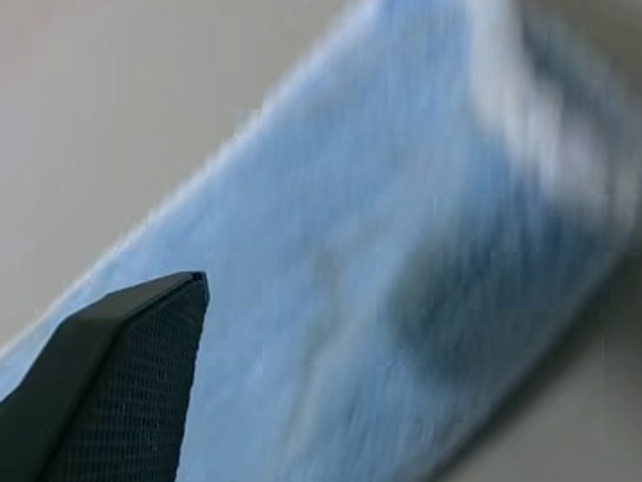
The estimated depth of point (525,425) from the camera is 12 centimeters.
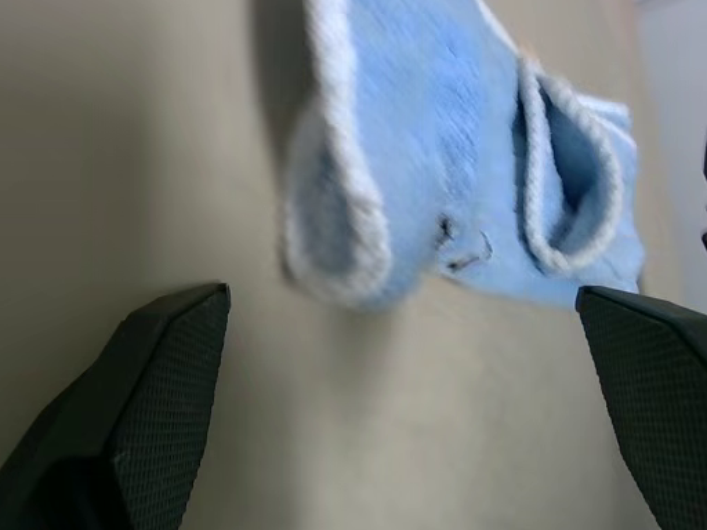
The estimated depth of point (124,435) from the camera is 6 centimeters.
